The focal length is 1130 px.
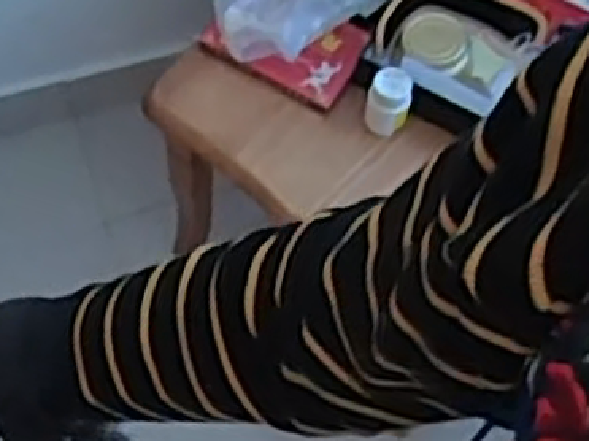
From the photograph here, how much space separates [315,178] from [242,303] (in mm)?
673

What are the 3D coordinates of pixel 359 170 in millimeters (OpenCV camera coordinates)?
(63, -49, 1118)

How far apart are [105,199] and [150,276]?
38.95 inches

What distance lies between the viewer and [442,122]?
1.128 metres

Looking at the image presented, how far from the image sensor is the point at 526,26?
3.765 feet

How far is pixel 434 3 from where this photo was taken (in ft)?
3.803

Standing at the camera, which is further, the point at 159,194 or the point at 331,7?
the point at 159,194

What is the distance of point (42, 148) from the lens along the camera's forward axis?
1595 mm

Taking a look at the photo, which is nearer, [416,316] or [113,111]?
[416,316]

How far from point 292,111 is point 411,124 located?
4.66 inches

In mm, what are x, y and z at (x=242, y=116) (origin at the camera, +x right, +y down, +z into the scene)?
(-52, -104, 1129)

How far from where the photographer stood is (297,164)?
1.115 metres

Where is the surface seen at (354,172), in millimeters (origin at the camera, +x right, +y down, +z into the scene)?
(59, -47, 1116)

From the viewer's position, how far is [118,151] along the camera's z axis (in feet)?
5.004

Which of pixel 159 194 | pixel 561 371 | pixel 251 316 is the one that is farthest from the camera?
pixel 159 194

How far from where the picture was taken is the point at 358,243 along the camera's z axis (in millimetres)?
381

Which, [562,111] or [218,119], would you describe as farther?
[218,119]

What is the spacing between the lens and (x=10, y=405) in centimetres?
52.4

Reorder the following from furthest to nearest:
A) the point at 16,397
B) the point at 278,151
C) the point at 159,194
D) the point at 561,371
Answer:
the point at 159,194 → the point at 278,151 → the point at 16,397 → the point at 561,371

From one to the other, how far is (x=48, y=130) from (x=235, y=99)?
0.535 meters

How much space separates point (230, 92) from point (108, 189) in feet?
1.259

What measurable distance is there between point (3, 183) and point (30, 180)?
0.126 feet

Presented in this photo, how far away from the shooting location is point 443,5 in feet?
3.806
